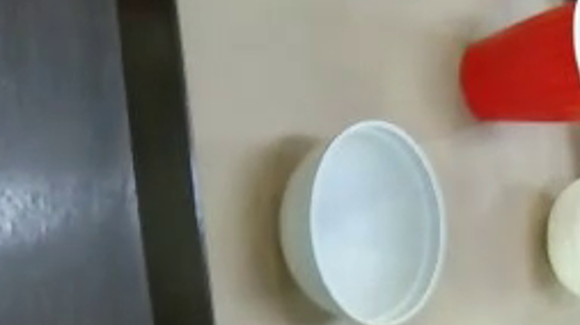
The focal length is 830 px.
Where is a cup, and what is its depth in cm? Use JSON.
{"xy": [560, 65], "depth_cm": 53.2}
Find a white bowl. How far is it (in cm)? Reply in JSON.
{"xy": [363, 223], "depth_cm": 48.8}
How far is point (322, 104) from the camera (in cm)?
49.5
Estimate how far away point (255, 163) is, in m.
0.451
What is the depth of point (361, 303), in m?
0.467
